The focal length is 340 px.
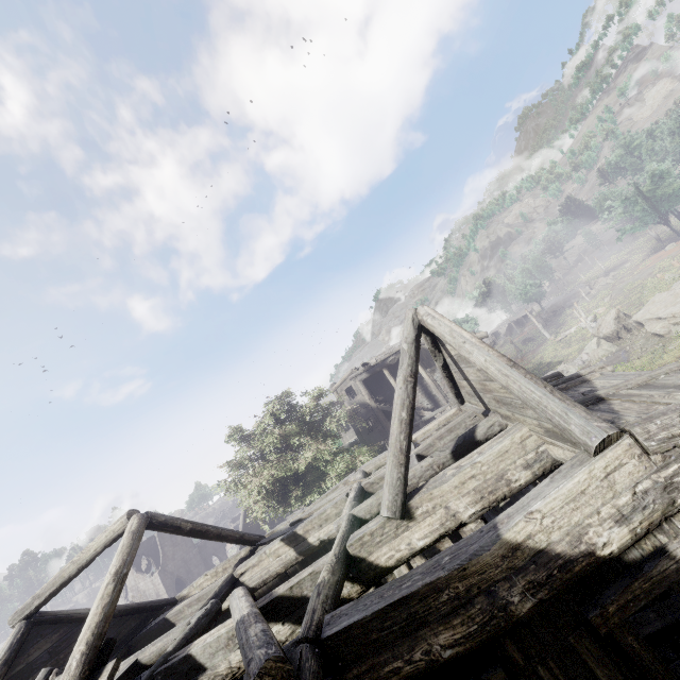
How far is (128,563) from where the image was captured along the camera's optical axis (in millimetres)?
7879

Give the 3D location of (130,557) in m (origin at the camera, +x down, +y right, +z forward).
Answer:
(5.12, -4.95, 8.02)

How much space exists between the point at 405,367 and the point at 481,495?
9.50ft

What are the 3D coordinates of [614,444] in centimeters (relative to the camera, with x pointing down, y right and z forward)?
(117, 308, 381)

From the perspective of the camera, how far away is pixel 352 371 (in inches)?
1062

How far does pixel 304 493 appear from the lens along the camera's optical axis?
20.0 metres

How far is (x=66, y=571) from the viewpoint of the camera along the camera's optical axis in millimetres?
9320

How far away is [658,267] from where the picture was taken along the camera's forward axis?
124 ft

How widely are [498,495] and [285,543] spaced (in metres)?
7.24

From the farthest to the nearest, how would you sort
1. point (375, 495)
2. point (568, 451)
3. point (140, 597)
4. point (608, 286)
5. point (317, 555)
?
point (608, 286) → point (140, 597) → point (317, 555) → point (375, 495) → point (568, 451)

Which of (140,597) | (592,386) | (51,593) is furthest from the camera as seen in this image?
(140,597)

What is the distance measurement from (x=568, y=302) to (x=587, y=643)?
63628 millimetres

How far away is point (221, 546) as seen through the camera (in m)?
50.9

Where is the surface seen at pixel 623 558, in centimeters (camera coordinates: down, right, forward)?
(235, 305, 366)

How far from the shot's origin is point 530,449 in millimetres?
6141

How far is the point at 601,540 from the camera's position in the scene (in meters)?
3.60

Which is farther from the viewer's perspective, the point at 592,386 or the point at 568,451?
the point at 592,386

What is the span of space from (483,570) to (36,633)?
1304 cm

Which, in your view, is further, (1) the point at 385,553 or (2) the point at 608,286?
(2) the point at 608,286

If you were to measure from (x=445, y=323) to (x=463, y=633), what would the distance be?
510cm

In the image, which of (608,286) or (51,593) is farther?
(608,286)

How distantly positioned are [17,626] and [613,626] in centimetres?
1406

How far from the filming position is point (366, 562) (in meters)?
6.39
